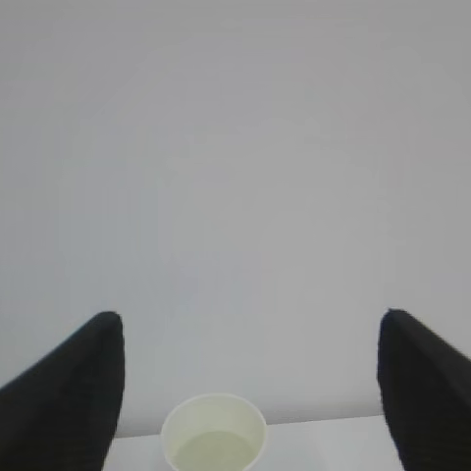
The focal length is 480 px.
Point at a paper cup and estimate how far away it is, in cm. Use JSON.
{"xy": [215, 432], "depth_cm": 43.5}
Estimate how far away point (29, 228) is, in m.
0.444
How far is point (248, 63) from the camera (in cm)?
40.9
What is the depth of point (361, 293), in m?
0.511
